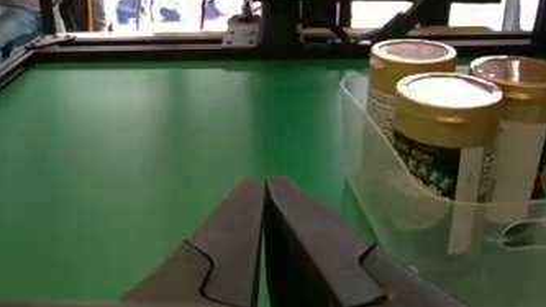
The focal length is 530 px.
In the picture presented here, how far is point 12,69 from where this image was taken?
66.2 centimetres

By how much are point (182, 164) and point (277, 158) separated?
3.33 inches

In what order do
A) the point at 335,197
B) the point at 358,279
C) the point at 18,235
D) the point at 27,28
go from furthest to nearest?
the point at 27,28, the point at 335,197, the point at 18,235, the point at 358,279

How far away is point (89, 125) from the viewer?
1.772 feet

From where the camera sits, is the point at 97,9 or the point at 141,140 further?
the point at 97,9

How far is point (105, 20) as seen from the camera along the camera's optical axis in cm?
257.2

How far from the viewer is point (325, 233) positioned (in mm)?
81

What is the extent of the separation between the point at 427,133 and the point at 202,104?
0.334 meters

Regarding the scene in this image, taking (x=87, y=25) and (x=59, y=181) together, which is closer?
(x=59, y=181)

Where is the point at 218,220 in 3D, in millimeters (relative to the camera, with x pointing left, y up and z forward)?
(9, -10, 84)

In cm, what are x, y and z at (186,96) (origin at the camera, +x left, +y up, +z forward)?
(10.3, 6.7, 61.2)

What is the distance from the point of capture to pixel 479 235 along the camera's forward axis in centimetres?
28.9

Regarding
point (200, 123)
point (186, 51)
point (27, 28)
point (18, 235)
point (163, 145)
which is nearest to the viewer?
point (18, 235)

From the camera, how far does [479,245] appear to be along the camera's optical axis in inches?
11.53

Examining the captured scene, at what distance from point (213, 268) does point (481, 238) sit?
0.251 metres

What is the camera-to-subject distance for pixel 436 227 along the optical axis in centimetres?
29.5

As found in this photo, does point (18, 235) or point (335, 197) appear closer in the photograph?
point (18, 235)

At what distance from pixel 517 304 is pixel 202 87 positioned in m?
0.418

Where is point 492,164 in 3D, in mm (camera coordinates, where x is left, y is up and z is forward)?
(-126, -6, 325)

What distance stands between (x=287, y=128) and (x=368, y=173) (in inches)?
6.32

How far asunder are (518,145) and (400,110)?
0.075 m

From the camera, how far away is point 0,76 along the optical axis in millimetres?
632

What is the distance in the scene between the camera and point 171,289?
6.2cm
